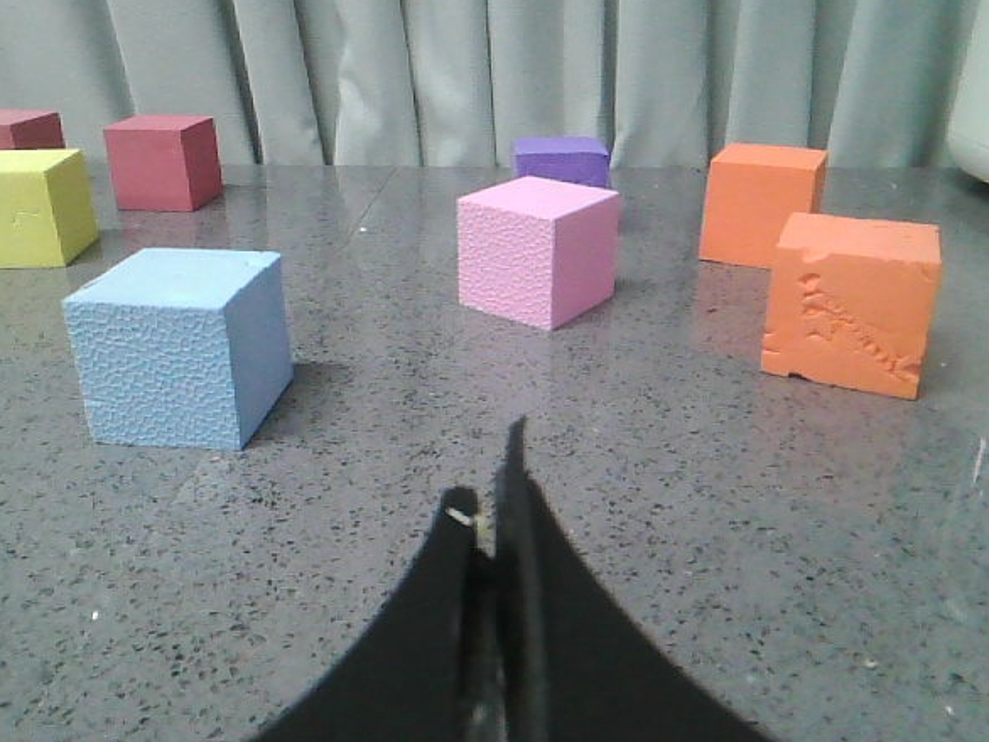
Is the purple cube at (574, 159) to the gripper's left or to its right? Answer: It's right for the purple cube at (574, 159).
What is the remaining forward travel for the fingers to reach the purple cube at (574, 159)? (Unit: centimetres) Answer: 44.1 centimeters from the fingertips.
